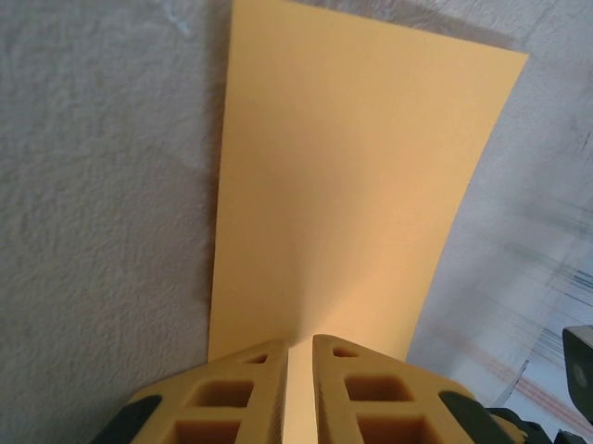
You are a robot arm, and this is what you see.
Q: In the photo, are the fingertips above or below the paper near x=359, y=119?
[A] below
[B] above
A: A
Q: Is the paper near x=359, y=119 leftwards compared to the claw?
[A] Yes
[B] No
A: B
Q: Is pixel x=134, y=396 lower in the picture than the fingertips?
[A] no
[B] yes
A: B
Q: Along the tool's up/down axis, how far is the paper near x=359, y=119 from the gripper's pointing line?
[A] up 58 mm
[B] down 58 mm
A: A
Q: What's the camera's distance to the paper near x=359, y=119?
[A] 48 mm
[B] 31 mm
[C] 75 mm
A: C
